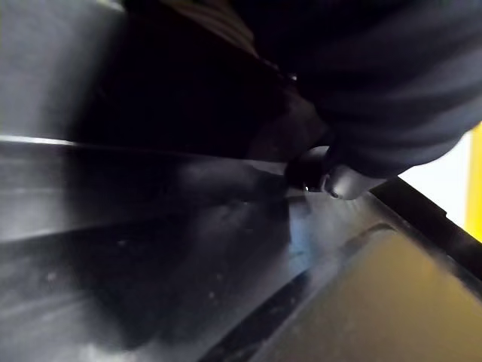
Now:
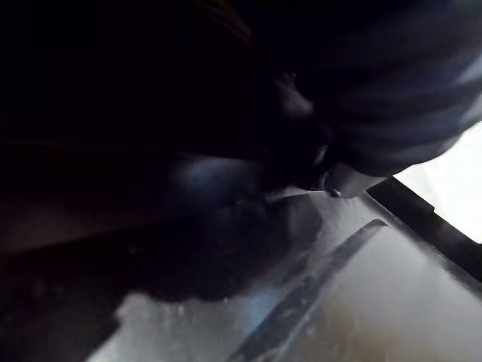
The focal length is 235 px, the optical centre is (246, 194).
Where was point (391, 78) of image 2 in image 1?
on the gripper
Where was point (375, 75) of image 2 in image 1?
on the gripper
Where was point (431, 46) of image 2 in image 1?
on the gripper
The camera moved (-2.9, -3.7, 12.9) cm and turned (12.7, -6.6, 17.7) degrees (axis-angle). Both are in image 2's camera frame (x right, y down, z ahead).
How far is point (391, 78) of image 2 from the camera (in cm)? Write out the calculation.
Match in image 1: it moves with the camera, so can't triangulate
Depth ≈ 4.9 cm
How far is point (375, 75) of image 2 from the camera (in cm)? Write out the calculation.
Match in image 1: it moves with the camera, so can't triangulate
Depth ≈ 5.0 cm
